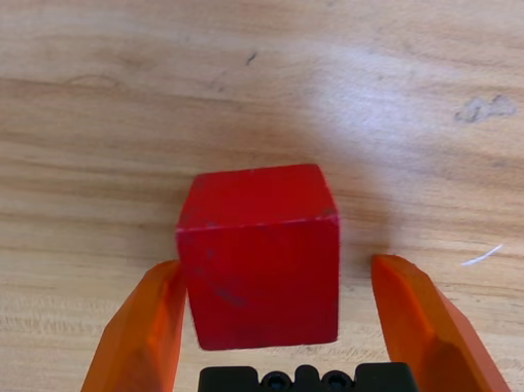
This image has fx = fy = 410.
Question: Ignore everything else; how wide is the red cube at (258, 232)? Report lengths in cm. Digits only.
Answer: 3.9

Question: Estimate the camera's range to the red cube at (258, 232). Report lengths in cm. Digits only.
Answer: 9.7

